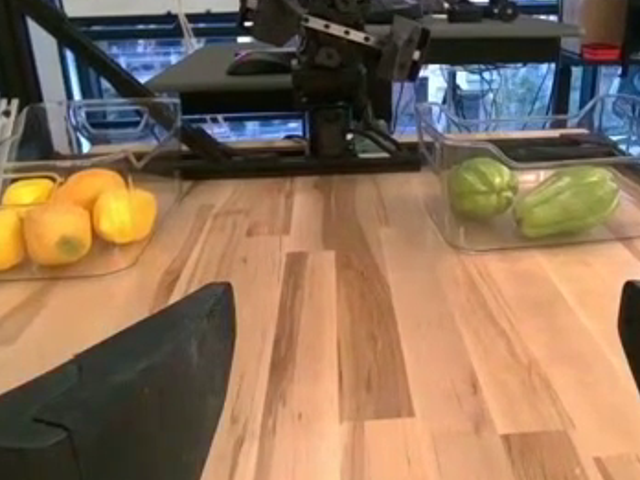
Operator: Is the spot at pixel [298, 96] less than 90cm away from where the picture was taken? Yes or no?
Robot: yes
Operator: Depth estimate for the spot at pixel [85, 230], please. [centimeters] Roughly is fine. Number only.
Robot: 55
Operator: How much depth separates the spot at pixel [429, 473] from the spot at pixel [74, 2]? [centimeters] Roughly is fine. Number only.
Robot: 290
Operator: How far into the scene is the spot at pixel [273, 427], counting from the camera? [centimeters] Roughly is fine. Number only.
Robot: 35
